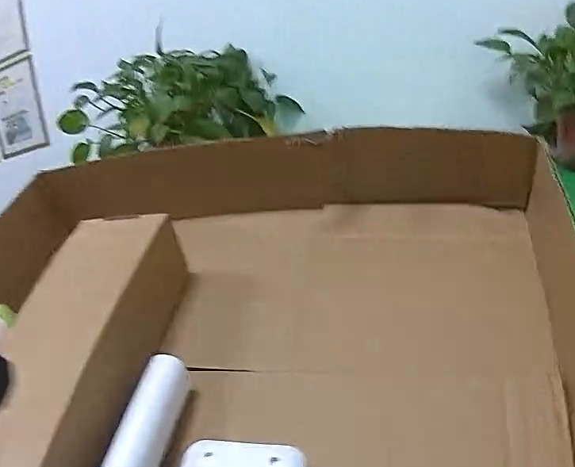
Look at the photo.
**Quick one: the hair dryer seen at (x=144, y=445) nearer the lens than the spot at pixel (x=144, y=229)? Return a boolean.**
true

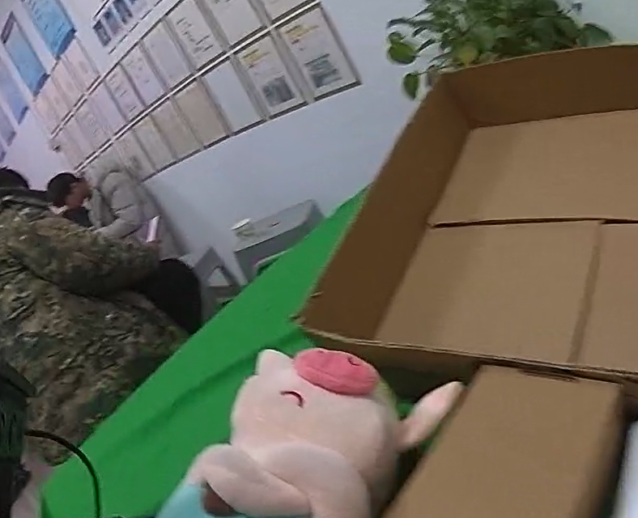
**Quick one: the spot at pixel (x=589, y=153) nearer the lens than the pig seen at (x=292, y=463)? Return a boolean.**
false

